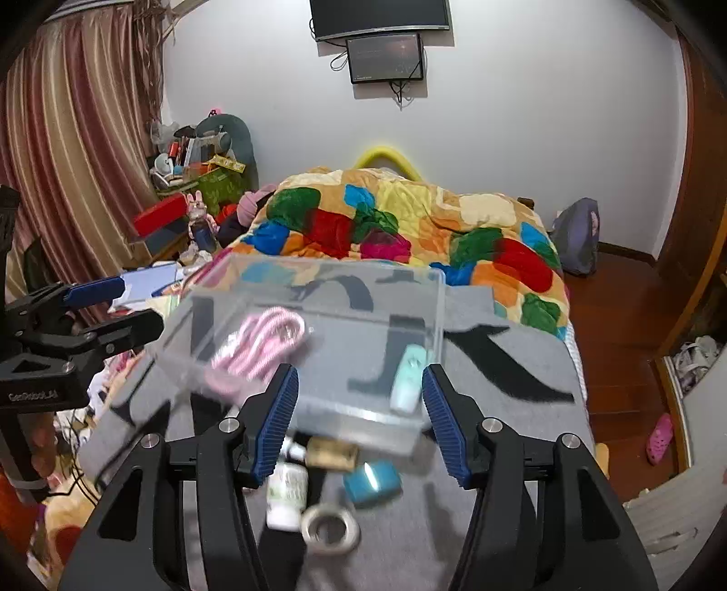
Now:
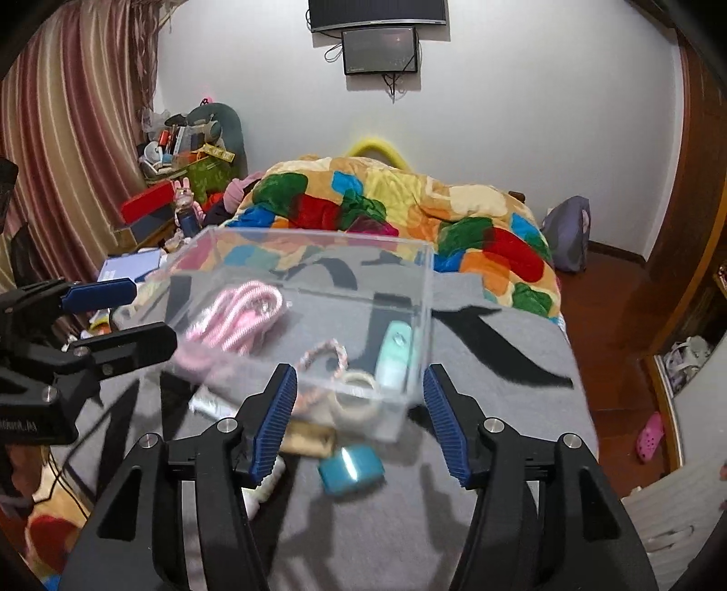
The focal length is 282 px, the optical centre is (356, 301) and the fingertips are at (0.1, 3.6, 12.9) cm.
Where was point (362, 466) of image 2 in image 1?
[382, 478]
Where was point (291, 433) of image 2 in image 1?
[318, 449]
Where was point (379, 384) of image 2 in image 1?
[395, 405]
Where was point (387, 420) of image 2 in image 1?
[403, 436]
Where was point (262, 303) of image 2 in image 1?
[286, 330]
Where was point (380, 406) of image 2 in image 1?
[396, 424]
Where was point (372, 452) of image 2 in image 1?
[391, 466]
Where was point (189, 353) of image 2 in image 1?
[218, 378]
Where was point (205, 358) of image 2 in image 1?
[234, 382]
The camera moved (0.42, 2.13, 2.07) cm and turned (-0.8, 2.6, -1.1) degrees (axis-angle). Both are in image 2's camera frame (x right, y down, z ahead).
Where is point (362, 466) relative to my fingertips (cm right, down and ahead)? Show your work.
Match in image 1: (382, 478)
Lens distortion: too large to triangulate
Estimated depth ≈ 14.0 cm
Right of the camera ≈ 0.3 cm
Down from the camera ≈ 9.3 cm
Offset = (right, down, depth) - fingertips = (0.3, 9.3, 14.0) - (0.1, 3.6, 12.9) = (0.2, 5.7, 1.1) cm
Is that point where the fingertips would close? no
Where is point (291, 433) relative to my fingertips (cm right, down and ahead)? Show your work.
Match in image 1: (318, 449)
Lens distortion: too large to triangulate
Estimated depth ≈ 18.0 cm
Right of the camera ≈ -4.6 cm
Down from the camera ≈ 9.3 cm
Offset = (right, down, depth) - fingertips = (-4.6, 9.3, 18.0) - (0.1, 3.6, 12.9) = (-4.7, 5.7, 5.1) cm
Is that point where the fingertips would close? no
